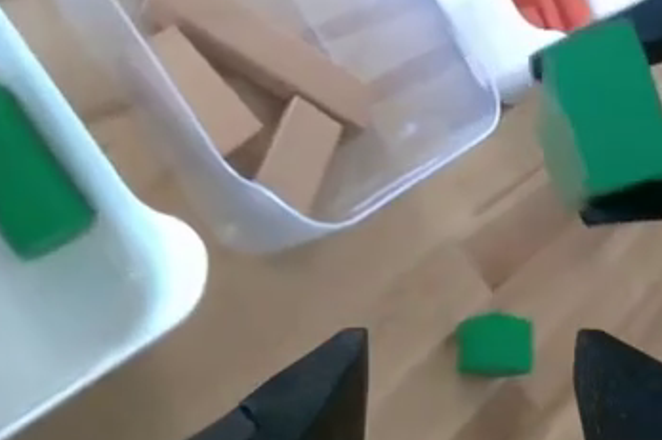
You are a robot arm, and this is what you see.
How far forward until the jaws are level with the tan wooden block located at (237, 37)?

224 mm ahead.

Work out whether, in its camera frame, the gripper shifts up or down to point straight at the tan wooden block located at (237, 37).

Go up to aim at the tan wooden block located at (237, 37).

How far do the fingertips need to slide left or right to match up with the tan wooden block located at (237, 37)?

Roughly 103 mm left for the tan wooden block located at (237, 37).

